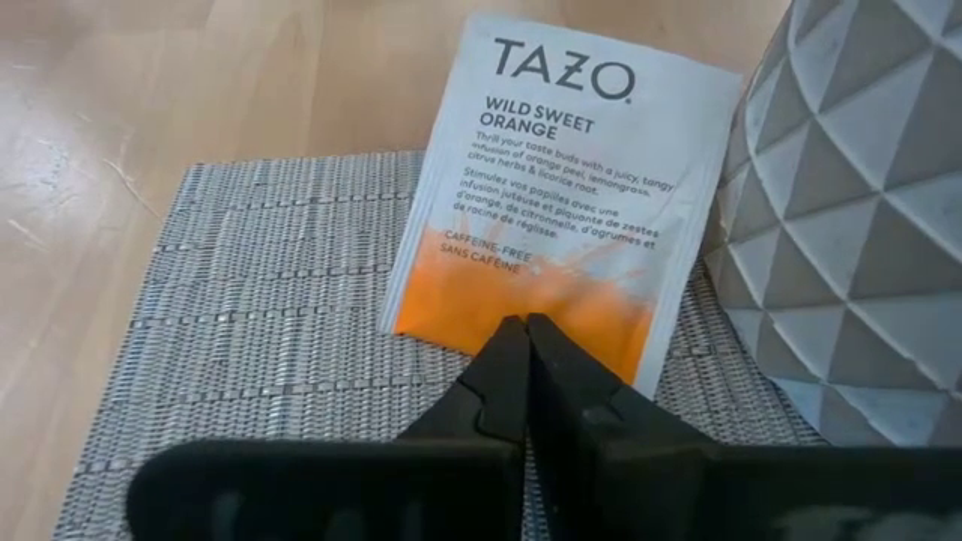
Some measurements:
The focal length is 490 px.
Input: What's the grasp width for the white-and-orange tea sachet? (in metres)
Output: 0.060 meters
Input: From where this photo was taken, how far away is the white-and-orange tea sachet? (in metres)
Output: 0.102 meters
